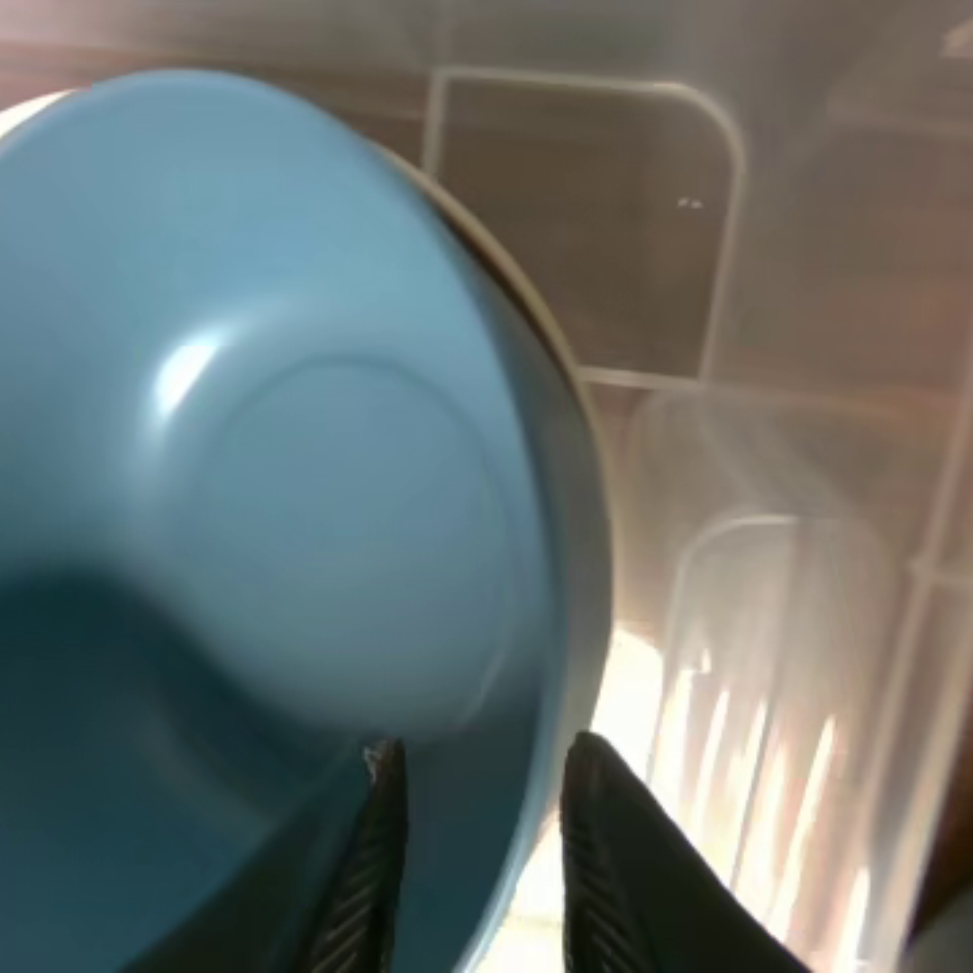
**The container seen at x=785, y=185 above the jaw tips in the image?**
Yes.

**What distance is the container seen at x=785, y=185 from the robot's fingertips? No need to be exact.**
Approximately 7 inches.

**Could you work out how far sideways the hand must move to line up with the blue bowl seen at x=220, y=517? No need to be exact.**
Left: 2 inches.

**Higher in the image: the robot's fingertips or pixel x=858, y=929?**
The robot's fingertips.

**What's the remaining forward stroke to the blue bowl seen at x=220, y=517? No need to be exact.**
Approximately 3 inches.

